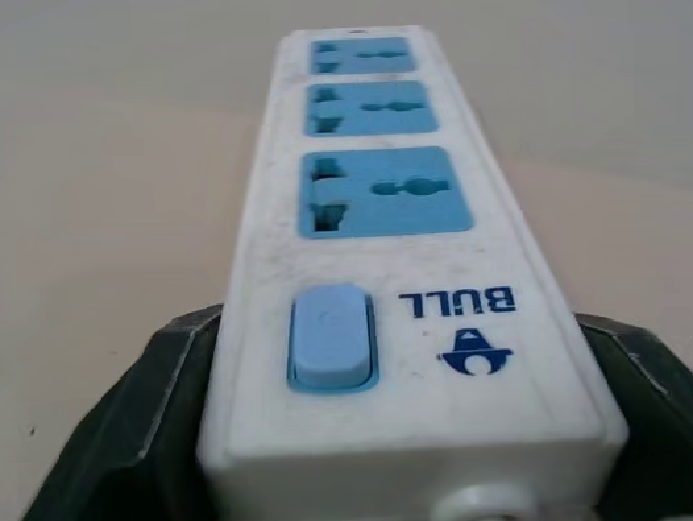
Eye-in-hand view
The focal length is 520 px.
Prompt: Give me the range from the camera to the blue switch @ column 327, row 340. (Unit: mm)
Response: 70 mm.

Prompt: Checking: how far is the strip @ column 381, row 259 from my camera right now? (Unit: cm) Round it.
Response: 9 cm.

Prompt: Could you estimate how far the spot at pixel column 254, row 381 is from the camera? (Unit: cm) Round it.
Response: 7 cm.

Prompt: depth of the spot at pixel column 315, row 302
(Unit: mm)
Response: 75 mm.

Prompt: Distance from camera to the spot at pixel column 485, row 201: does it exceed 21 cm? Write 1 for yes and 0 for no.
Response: 0

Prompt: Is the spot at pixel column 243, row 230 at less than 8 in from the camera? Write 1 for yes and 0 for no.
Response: 1

